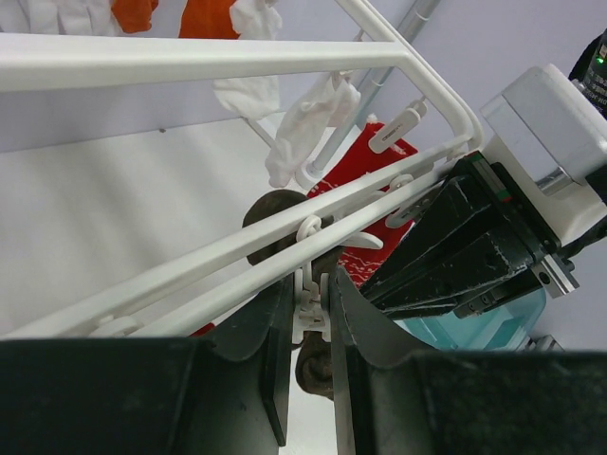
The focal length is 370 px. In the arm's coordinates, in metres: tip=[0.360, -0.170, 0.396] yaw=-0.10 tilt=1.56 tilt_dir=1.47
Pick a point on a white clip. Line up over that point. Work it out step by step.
White clip: pixel (312, 323)
Spot straight below the gripper: (310, 275)
Offset right in the image: about 0.006 m
Offset up in the image: about -0.014 m
Image right, in the arm's axes = (cos(yaw), sin(yaw)) = (cos(-0.10), sin(-0.10)) = (0.995, -0.100)
Image up, in the arm's axes = (-sin(yaw), cos(yaw)) = (0.100, 0.995)
Move = offset right * image right + offset up * image up = 0.006 * (0.995, -0.100) + (-0.014) * (0.100, 0.995) = (0.005, -0.015) m
Target = tip + move = (0.360, -0.170) + (0.005, -0.015) = (0.365, -0.185) m
Length of the move = sqrt(0.005^2 + (-0.015)^2) = 0.016 m
Lined up before moving (within 0.02 m)? 0.016 < 0.02, so yes
